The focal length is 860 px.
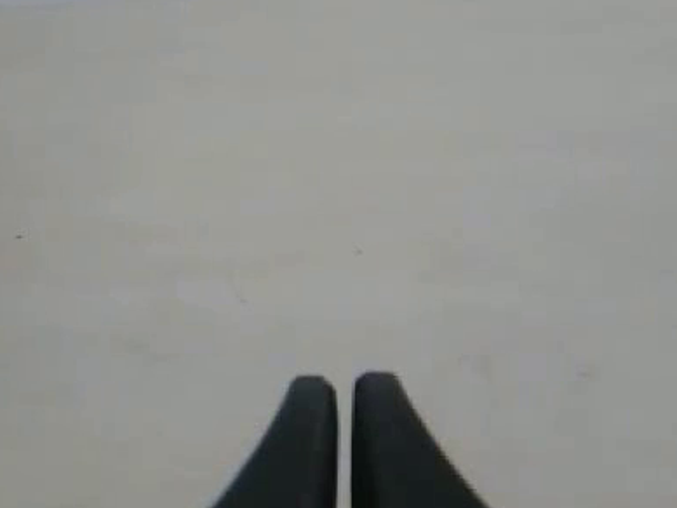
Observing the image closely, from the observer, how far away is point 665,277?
1.207 feet

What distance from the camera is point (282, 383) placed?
13.85 inches

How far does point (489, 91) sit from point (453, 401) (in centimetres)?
23.1

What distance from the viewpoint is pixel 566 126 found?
46.3cm

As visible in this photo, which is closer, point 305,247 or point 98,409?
point 98,409

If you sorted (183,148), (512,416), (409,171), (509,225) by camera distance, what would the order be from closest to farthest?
1. (512,416)
2. (509,225)
3. (409,171)
4. (183,148)

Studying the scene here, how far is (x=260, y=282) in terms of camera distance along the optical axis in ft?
1.313

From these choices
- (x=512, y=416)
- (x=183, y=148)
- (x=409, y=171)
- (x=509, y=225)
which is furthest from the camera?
(x=183, y=148)

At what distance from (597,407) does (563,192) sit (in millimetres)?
132

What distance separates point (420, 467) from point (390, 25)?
0.525 meters

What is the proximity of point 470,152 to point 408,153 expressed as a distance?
34mm

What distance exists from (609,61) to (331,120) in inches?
6.75

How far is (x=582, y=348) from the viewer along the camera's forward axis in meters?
0.344

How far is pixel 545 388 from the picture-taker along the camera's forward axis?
33.1 cm

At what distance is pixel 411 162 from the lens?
0.457 meters

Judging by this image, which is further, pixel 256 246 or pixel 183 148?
pixel 183 148

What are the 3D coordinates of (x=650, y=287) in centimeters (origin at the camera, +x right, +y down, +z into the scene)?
(13.2, 1.4, 36.4)

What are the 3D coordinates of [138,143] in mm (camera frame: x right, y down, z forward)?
(-119, -66, 508)

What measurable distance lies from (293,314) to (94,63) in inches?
12.18

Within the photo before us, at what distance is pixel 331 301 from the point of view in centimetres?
38.4

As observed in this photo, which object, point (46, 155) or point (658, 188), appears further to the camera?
point (46, 155)

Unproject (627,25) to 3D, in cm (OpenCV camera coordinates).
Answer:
(18.4, -14.6, 54.0)

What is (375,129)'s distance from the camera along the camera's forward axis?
0.487m
